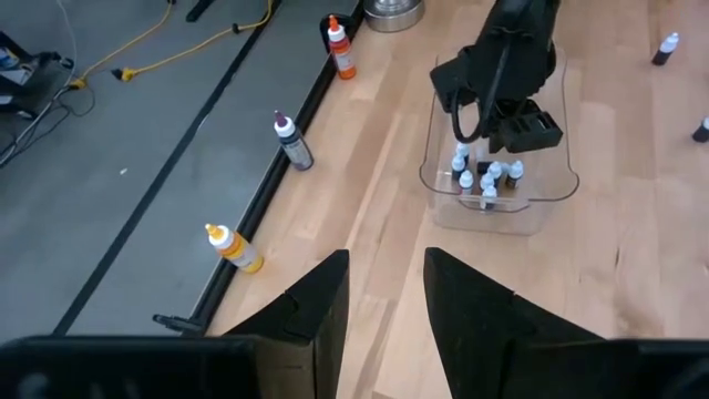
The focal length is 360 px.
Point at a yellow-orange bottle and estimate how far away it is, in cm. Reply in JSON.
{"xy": [229, 244], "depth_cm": 44.8}
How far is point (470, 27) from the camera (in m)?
0.694
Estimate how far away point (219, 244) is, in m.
0.439
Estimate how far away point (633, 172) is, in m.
0.478
